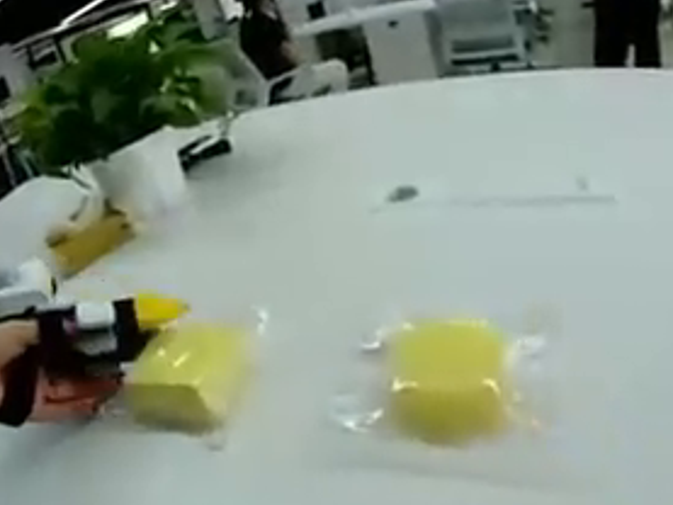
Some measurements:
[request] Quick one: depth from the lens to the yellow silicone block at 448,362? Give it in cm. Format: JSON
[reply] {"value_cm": 31.5}
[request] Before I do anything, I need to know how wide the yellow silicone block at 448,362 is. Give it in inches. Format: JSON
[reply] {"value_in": 2.8}
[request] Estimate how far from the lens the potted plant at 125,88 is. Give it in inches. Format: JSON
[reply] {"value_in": 26.3}
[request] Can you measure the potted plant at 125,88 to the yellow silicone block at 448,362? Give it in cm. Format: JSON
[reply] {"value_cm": 65.3}
